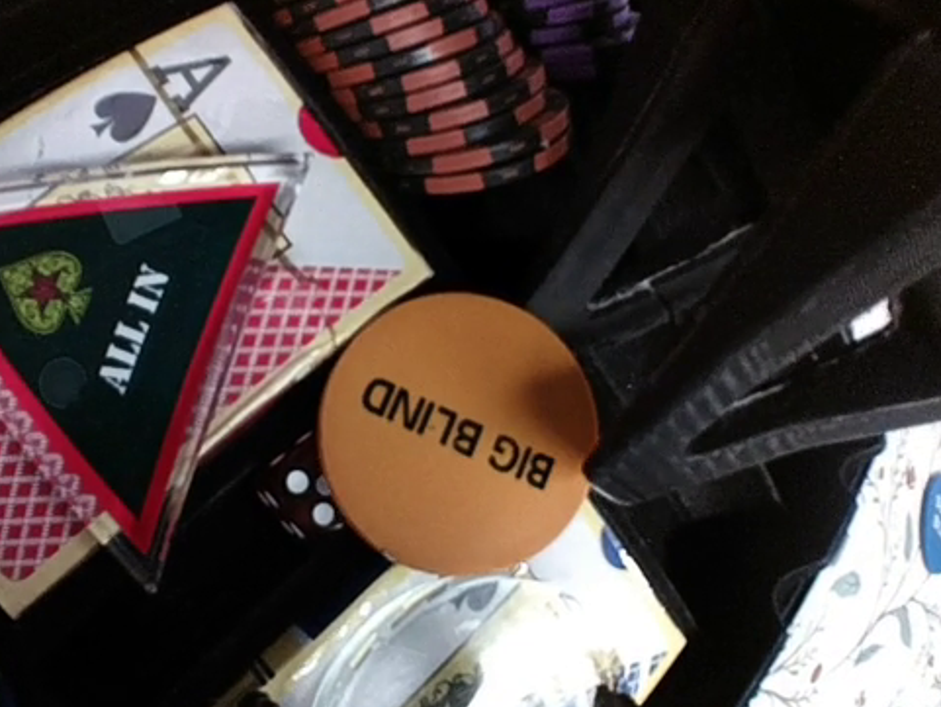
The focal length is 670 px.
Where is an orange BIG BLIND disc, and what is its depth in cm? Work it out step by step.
Location: (460, 410)
Edge pixels: (458, 294), (458, 572)
Size in the image = 572 - 294 = 278 px
Actual size ≈ 4.6 cm
Distance from the camera = focal length · actual size / size in the image = 670 · 4.6 / 278 = 11.1 cm
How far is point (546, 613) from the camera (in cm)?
11.7
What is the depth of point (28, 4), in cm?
7.7
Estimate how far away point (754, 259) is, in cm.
7.8
